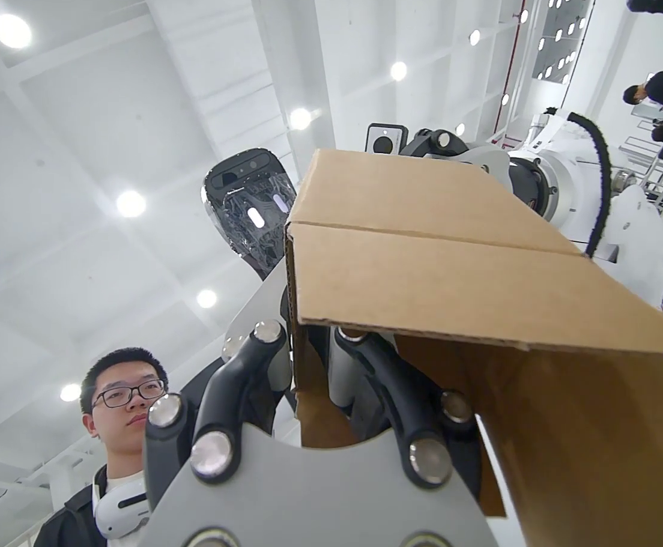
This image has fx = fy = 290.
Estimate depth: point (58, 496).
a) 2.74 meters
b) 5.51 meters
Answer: b)
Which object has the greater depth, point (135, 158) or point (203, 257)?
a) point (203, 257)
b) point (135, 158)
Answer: a)
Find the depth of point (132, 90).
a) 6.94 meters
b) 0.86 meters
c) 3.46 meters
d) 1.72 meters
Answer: c)
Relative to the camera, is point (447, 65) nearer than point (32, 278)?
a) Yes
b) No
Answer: b)
